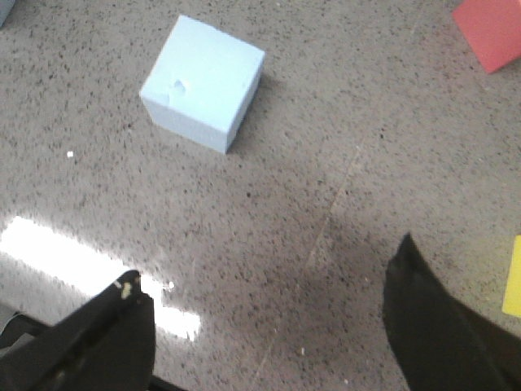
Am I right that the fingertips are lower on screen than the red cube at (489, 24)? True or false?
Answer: True.
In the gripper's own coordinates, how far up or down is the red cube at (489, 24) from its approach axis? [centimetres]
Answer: Move the gripper 7.9 centimetres up.
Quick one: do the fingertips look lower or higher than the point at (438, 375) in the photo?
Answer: The fingertips are higher in the photo.
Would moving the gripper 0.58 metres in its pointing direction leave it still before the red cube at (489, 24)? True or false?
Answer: false
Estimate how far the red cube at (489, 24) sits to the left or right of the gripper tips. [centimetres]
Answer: Roughly 17.6 centimetres to the right.
